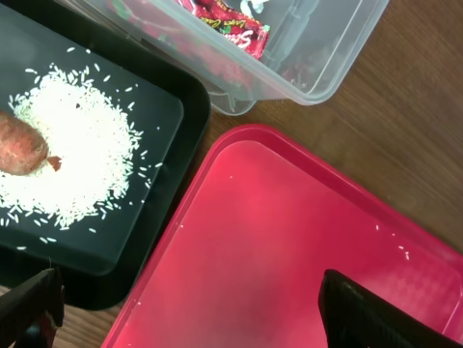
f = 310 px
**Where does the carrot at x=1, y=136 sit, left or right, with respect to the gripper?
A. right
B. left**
B. left

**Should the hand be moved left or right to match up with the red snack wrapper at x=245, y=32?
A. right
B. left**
A. right

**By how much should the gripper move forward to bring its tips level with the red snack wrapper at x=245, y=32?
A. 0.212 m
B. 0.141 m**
A. 0.212 m

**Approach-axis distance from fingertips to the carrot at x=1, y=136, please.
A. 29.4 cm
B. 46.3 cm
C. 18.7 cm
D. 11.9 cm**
D. 11.9 cm

